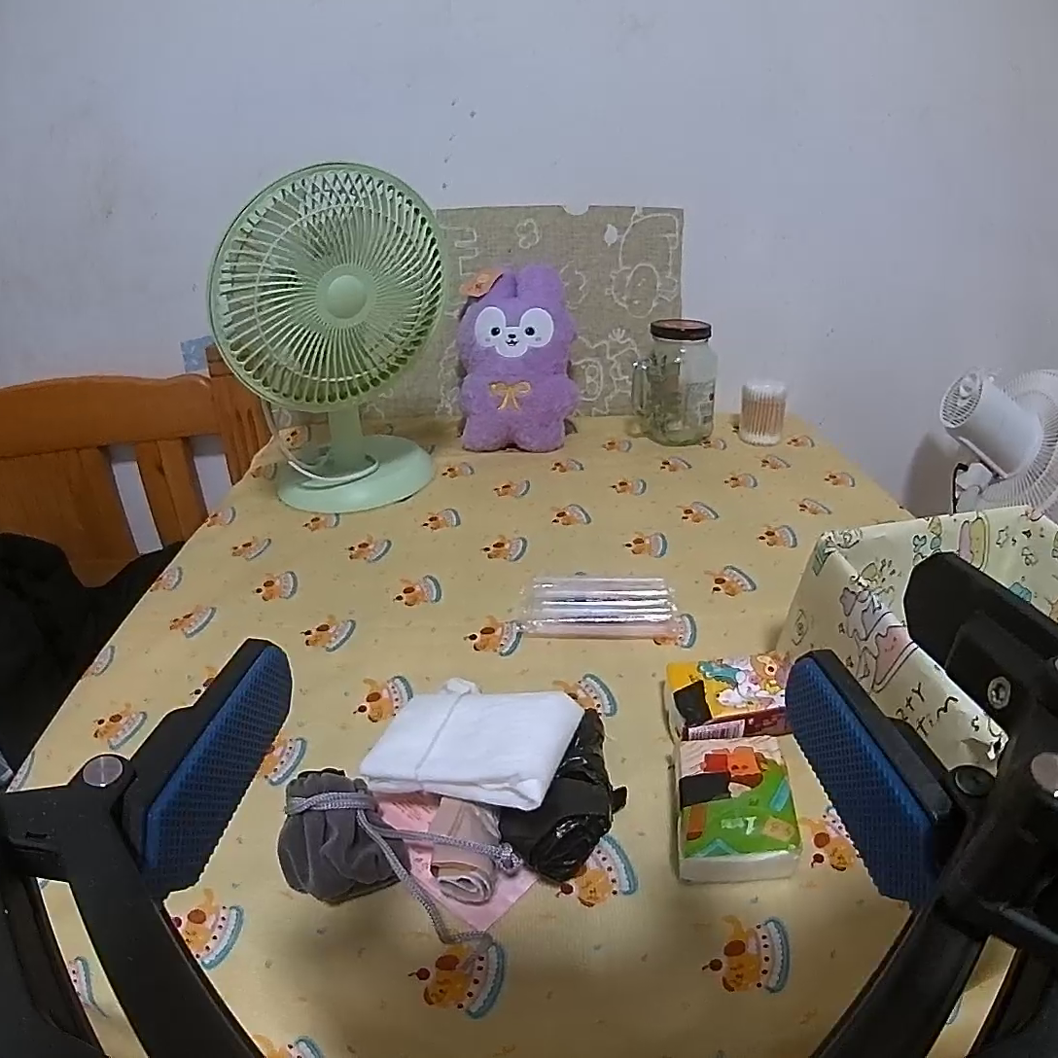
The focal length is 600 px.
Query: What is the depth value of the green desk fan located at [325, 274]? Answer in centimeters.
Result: 44.7
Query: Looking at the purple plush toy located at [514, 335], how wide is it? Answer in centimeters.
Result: 12.7
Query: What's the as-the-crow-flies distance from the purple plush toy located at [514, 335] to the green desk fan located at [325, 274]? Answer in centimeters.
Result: 27.4
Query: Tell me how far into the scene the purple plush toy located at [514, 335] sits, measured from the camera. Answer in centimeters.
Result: 67.8
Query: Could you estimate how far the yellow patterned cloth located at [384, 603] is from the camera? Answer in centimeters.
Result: 43.1
